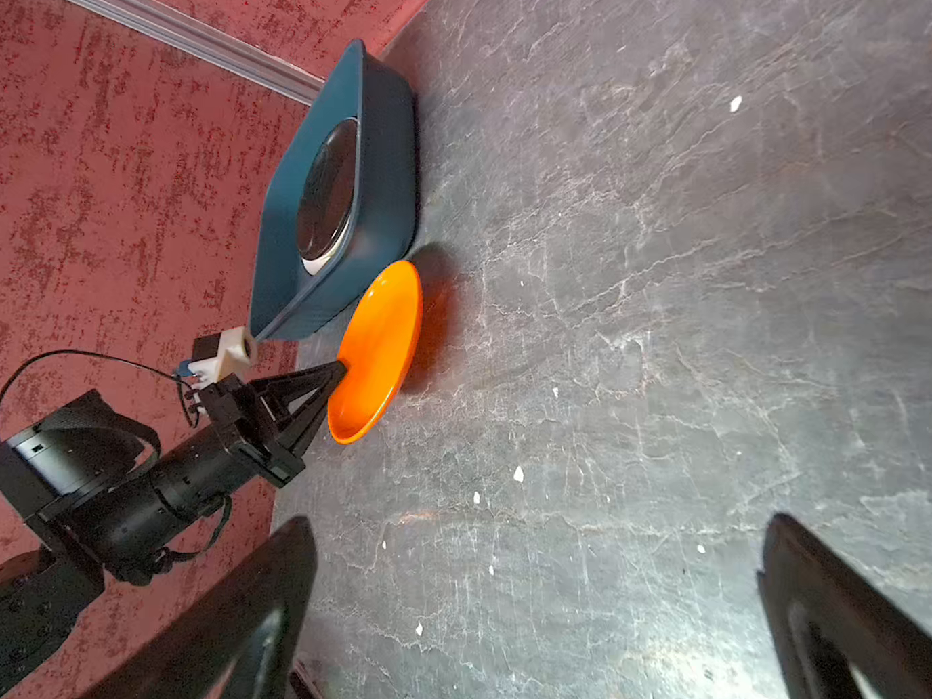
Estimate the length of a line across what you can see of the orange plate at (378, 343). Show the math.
Real span ~ 16.2 cm
Opposite edges: (342, 443), (409, 262)
Span in the image = sqrt((409 - 342)**2 + (443 - 262)**2) = 193 px
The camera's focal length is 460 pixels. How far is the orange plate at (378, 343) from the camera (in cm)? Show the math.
Depth = focal length * real span / span in the image = 460 * 16.2 / 193 = 38.6 cm
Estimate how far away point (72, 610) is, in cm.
30.2
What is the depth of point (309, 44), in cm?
69.2
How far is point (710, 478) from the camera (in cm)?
20.8
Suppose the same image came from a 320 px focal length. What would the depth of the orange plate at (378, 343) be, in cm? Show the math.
Depth = focal length * real span / span in the image = 320 * 16.2 / 193 = 26.9 cm
